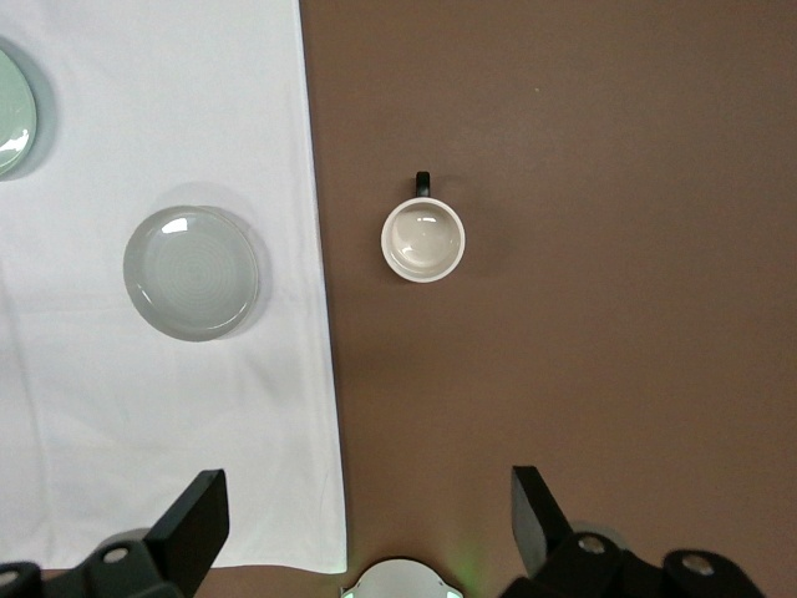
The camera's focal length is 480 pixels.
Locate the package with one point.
Not in the image.
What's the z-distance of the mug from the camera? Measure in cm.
62.5 cm.
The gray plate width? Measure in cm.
18.6 cm.
